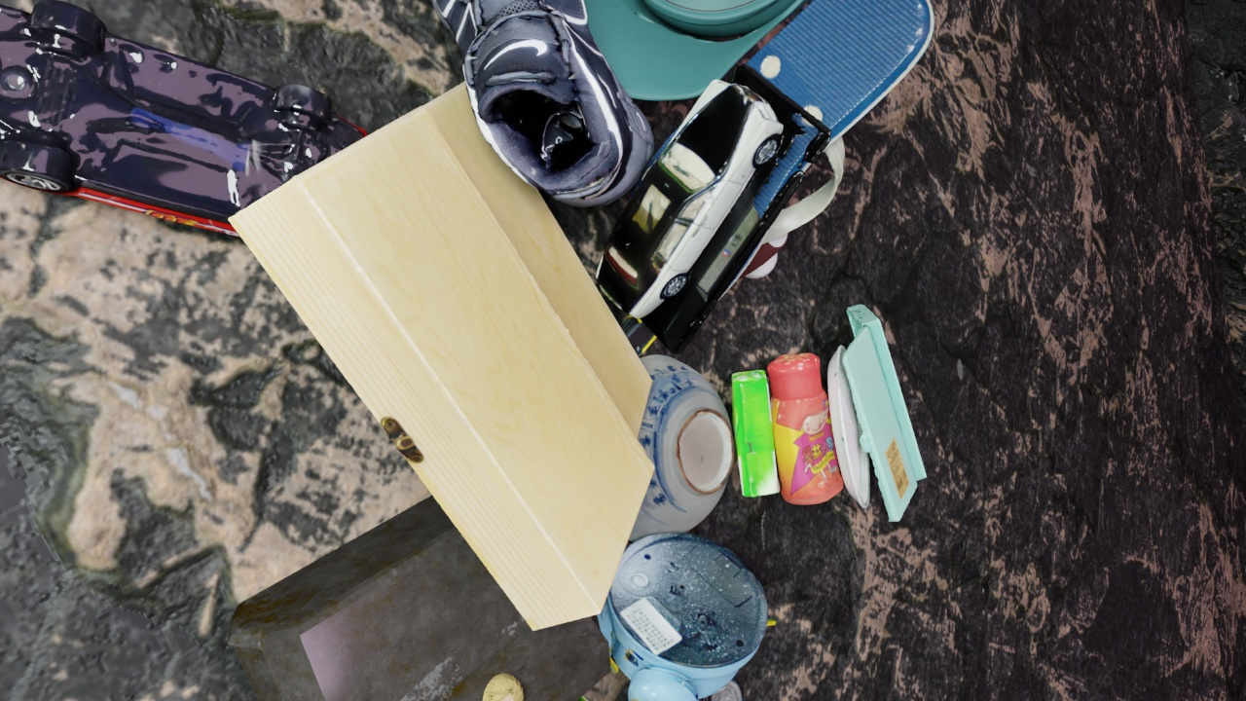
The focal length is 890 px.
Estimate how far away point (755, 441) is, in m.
0.73
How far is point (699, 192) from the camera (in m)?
0.57
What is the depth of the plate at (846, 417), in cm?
86.0
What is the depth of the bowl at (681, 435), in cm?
69.6
